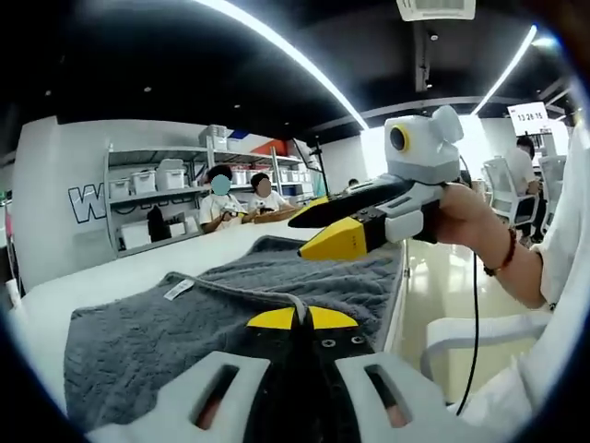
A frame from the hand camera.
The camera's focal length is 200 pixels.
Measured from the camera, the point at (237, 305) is 0.20 m away.
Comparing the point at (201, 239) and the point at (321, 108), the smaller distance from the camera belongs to the point at (201, 239).
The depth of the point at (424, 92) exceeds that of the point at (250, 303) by 2.92 m.
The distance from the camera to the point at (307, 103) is 3.61 m.
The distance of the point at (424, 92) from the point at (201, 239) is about 5.17 m.
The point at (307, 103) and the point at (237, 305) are 4.29 m apart.
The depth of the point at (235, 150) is 3.00 m.
